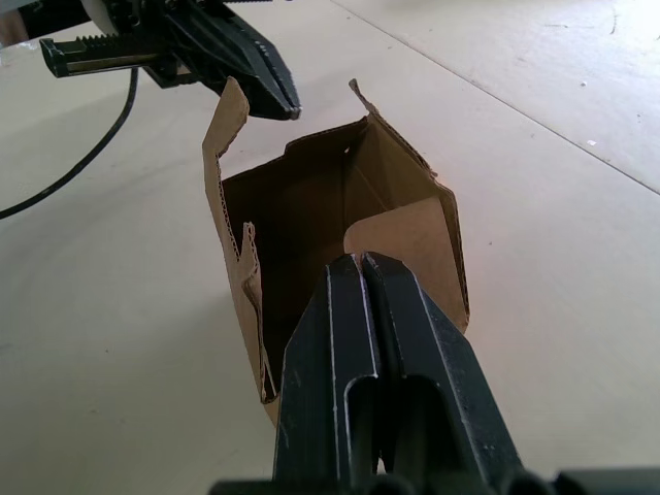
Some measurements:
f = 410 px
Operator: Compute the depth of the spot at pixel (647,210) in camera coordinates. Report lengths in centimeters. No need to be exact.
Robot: around 20 centimeters
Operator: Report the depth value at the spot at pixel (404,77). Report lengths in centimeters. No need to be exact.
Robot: around 31 centimeters
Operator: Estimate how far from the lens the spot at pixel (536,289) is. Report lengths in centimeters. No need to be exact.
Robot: around 18 centimeters
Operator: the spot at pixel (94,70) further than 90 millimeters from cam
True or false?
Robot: true
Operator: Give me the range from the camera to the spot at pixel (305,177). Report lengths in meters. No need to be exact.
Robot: around 0.17 meters
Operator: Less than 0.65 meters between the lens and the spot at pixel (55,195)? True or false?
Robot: true
